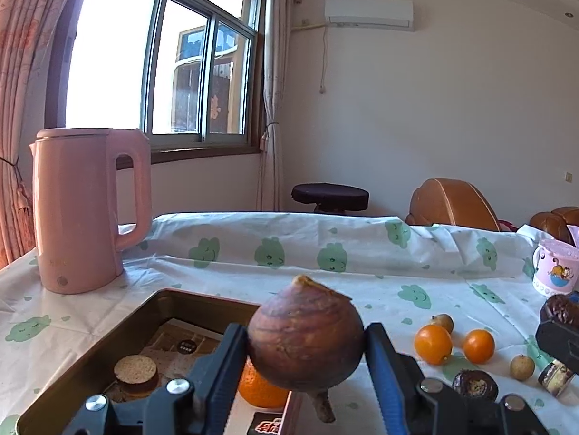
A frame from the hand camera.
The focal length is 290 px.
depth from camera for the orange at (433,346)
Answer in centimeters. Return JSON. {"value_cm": 23.6}
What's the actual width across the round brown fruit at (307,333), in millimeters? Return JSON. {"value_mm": 45}
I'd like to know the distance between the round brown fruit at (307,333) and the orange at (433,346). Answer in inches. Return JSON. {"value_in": 7.3}
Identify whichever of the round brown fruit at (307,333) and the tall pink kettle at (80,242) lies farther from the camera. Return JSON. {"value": "tall pink kettle"}
